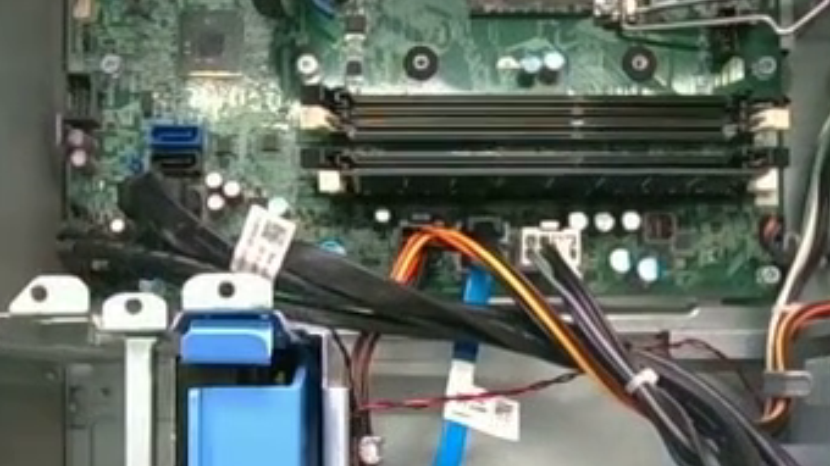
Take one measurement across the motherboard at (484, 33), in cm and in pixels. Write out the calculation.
True size ≈ 24.4 cm
Opposite edges: (70, 21), (782, 43)
Size in pixels = √((782 - 70)² + (43 - 21)²) = 712 px
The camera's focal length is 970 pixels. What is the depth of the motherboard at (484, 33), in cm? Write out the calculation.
Depth = focal length × true size / size in pixels = 970 × 24.4 / 712 = 33.2 cm
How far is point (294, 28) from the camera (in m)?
0.33
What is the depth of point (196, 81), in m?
0.33
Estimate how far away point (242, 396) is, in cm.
18.7
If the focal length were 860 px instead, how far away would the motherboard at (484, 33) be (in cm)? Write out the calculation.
Depth = focal length × true size / size in pixels = 860 × 24.4 / 712 = 29.5 cm
